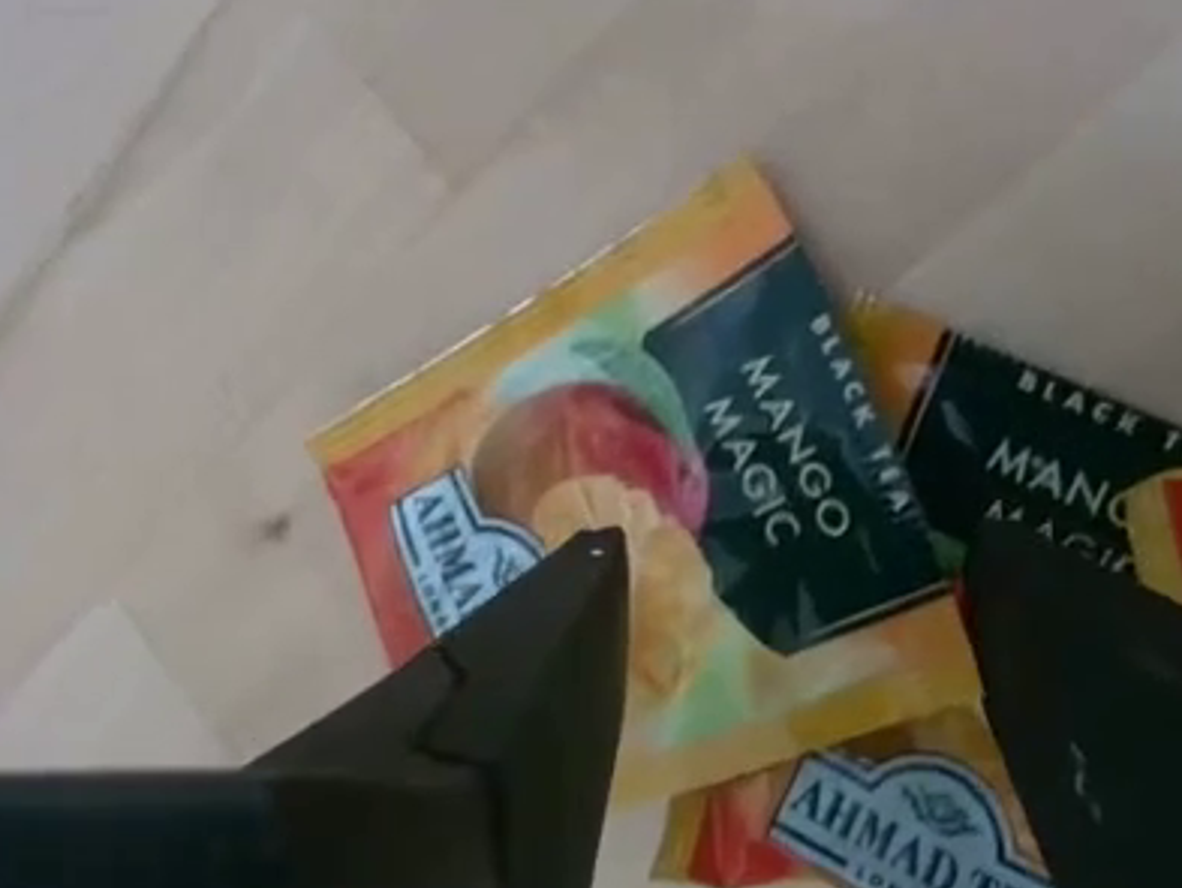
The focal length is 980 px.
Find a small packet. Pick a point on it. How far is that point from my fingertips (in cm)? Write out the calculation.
Where the fingertips would meet: pixel (787, 548), depth ≈ 11.0 cm
Small packet: pixel (651, 410), depth ≈ 11.9 cm
Forward = object depth - fingertip depth = 11.9 - 11.0 = 0.9 cm
Right of the fingertips ≈ -1.6 cm
Down from the fingertips ≈ -1.5 cm
Straight-line distance = √(forward² + right² + down²) = √(0.9² + (-1.6)² + (-1.5)²) = 2.4 cm
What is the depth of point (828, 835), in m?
0.114
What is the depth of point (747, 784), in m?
0.117
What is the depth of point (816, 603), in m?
0.112
